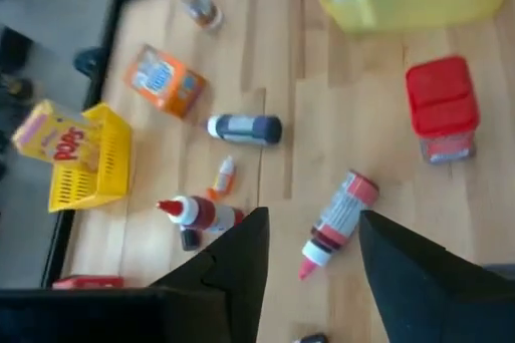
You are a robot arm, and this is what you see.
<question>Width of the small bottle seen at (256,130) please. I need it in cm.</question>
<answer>3.3 centimetres</answer>
